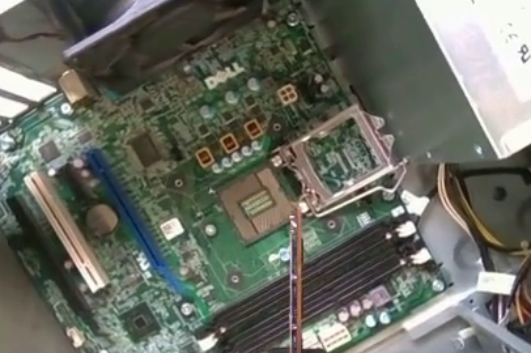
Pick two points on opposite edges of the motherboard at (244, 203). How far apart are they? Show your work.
True size ≈ 25.1 cm
Opposite edges: (42, 295), (387, 138)
Size in pixels = √((387 - 42)² + (295 - 138)²) = 379 px
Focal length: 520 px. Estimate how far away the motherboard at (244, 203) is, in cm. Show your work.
Distance = focal length · true size / size in pixels = 520 · 25.1 / 379 = 34.4 cm
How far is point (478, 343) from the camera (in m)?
0.374
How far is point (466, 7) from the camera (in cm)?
20.1
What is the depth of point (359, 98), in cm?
34.9
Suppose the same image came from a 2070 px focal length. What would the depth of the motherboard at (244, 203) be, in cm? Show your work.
Distance = focal length · true size / size in pixels = 2070 · 25.1 / 379 = 137.1 cm
